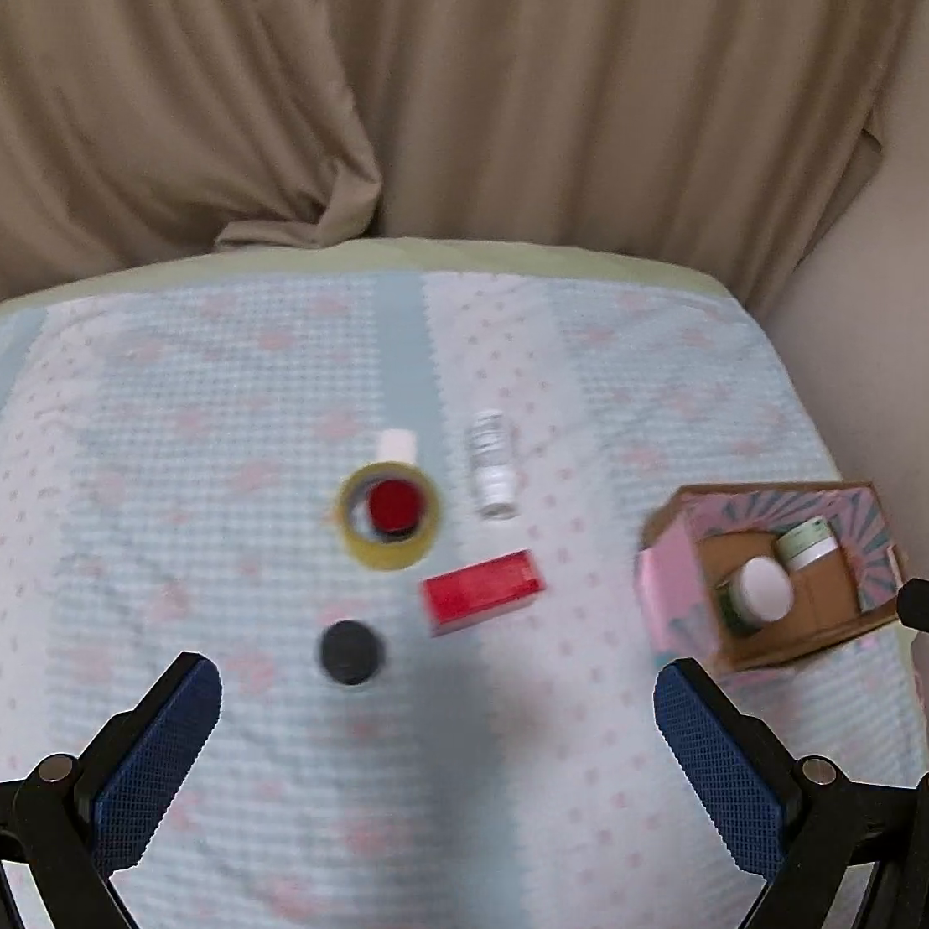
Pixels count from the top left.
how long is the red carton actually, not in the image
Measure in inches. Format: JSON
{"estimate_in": 4.0}
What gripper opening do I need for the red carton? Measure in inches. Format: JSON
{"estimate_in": 1.8}
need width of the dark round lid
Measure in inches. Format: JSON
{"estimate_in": 2.1}
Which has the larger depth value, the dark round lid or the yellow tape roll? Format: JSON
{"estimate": "yellow tape roll"}
